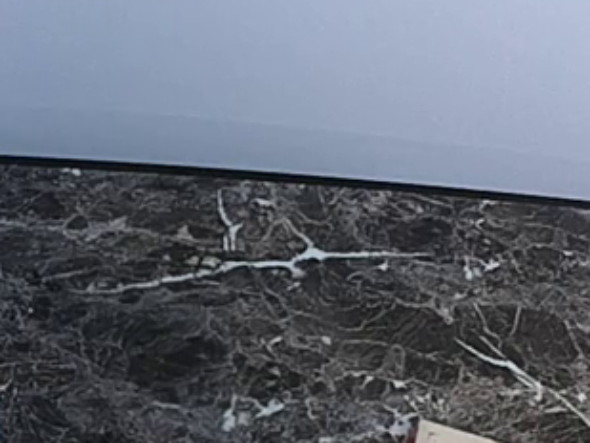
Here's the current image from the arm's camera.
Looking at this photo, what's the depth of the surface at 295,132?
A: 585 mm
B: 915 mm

A

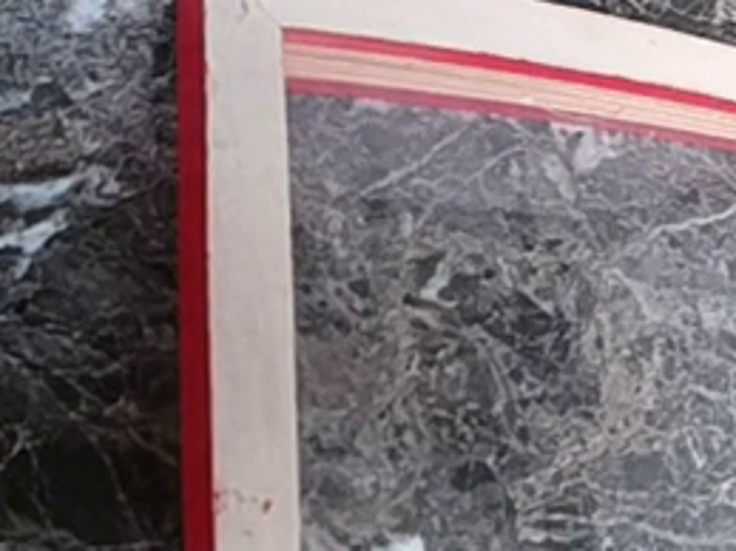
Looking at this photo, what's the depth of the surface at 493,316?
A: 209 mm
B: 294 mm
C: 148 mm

A

